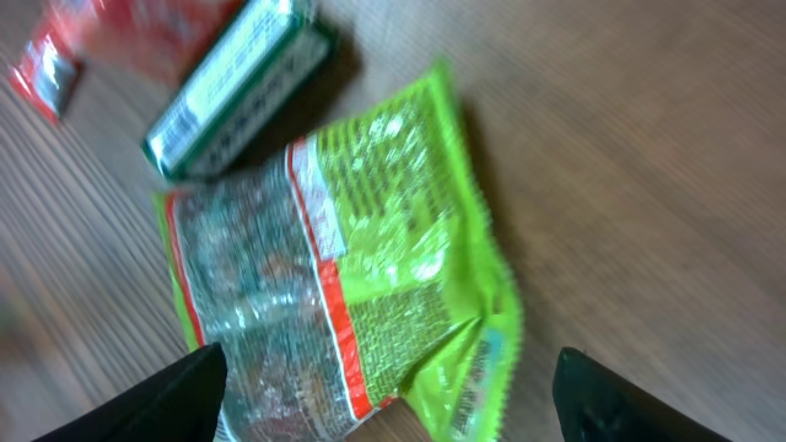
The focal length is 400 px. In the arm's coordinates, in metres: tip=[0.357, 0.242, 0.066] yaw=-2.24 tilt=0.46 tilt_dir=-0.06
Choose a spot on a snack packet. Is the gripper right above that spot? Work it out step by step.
Snack packet: pixel (342, 280)
Where the gripper would land: (429, 308)
Gap right in the picture ~ -0.035 m
Gap up in the picture ~ 0.008 m
Picture right, in the arm's axes = (cos(yaw), sin(yaw)) = (cos(-2.24), sin(-2.24)) = (-0.620, -0.784)
Picture up, in the arm's axes = (-sin(yaw), cos(yaw)) = (0.784, -0.620)
Move = gap right * picture right + gap up * picture up = -0.035 * (-0.620, -0.784) + 0.008 * (0.784, -0.620) = (0.028, 0.022) m
Target = tip + move = (0.357, 0.242) + (0.028, 0.022) = (0.385, 0.264) m
Length of the move = sqrt(0.028**2 + 0.022**2) = 0.036 m
Lined up (within 0.02 m)? 0.036 >= 0.02, so no
